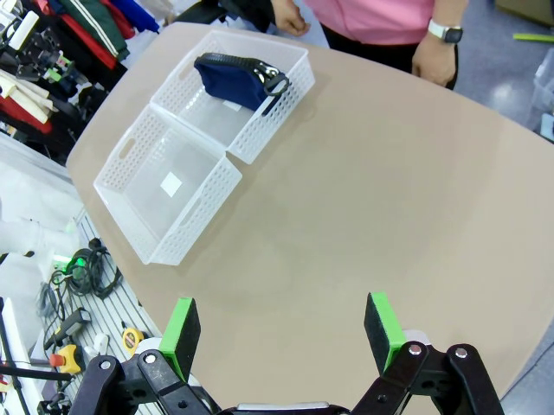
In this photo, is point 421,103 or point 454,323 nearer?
point 454,323

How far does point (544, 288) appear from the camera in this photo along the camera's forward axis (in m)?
0.28

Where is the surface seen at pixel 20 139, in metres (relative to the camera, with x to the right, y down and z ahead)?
(-1.882, -0.540, 1.707)

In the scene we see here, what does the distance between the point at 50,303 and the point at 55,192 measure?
1114 millimetres

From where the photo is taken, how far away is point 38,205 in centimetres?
161.1

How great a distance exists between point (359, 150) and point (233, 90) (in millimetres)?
269

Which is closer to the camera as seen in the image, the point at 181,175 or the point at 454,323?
the point at 454,323

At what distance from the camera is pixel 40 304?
3.099 feet

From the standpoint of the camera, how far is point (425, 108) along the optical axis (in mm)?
423

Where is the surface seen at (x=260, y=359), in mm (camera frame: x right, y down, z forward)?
(-24, 204, 407)

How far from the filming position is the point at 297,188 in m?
0.47

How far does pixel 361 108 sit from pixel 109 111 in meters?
0.76

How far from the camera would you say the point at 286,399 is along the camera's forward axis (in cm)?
37.1

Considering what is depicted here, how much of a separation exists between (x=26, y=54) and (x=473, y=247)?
0.83 m

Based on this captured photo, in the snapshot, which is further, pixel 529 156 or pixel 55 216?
pixel 55 216

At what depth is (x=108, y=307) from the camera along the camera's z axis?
0.76m

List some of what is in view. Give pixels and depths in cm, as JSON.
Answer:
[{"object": "pouch", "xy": [238, 71], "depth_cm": 49.3}]

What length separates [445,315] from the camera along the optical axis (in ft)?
1.07
